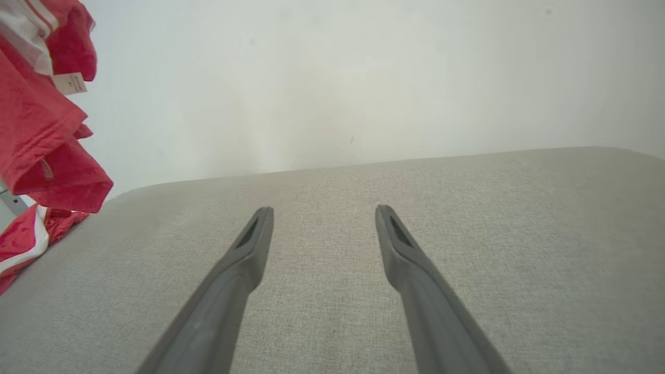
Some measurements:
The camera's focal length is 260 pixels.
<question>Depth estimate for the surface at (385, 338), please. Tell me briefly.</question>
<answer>Somewhere near 18.6 cm.</answer>
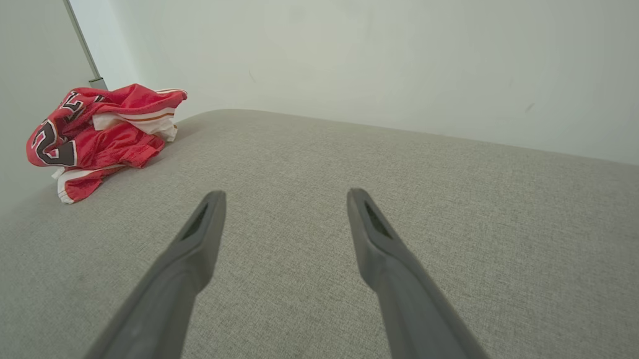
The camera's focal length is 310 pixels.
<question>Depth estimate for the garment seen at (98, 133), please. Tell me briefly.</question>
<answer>Somewhere near 38.8 cm.</answer>
